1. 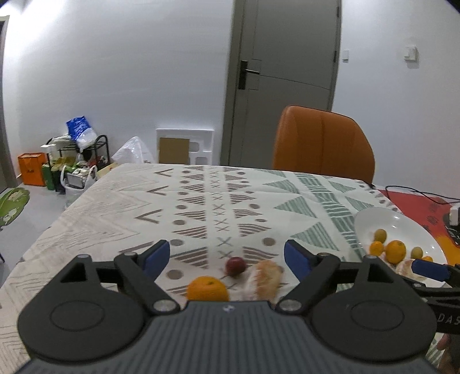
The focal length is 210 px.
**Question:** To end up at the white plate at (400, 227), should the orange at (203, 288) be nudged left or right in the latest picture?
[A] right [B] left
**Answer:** A

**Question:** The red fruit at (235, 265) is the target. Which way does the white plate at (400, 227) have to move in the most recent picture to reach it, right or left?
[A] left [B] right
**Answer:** A

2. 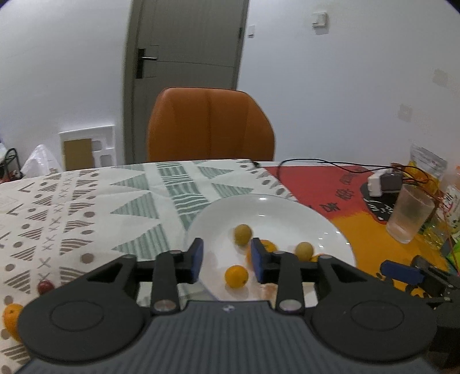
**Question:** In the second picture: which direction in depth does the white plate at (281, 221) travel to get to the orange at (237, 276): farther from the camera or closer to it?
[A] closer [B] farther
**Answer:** A

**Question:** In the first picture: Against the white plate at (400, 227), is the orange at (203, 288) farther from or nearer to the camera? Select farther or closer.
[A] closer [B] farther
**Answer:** A

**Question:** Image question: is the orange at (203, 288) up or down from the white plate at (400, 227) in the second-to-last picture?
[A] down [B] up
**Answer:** A

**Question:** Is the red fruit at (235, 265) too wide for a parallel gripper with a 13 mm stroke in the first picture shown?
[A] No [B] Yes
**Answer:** B

